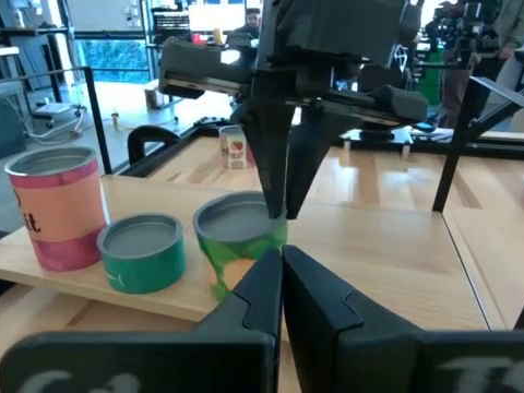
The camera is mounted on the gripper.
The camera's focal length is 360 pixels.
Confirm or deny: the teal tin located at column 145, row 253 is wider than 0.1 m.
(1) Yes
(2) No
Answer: 2
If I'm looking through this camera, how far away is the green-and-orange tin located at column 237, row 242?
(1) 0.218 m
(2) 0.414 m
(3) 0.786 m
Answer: 1
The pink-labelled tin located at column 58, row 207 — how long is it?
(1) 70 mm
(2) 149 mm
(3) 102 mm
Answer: 3
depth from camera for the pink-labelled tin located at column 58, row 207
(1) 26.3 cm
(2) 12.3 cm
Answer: 1
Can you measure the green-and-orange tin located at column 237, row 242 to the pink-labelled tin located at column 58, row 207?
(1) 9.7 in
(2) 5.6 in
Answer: 2
